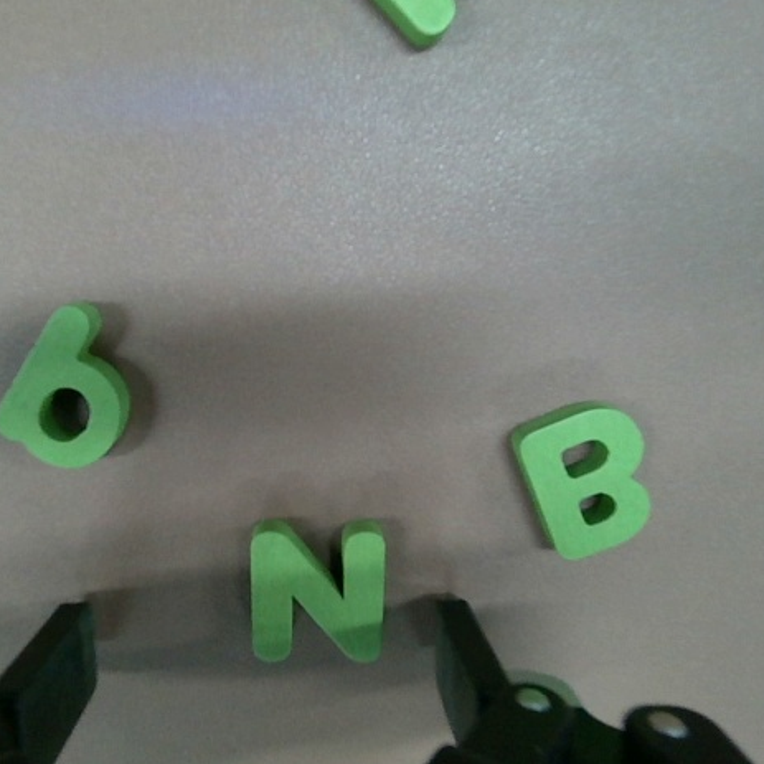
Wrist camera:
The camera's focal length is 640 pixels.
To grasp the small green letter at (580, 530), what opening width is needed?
Approximately 2.4 cm.
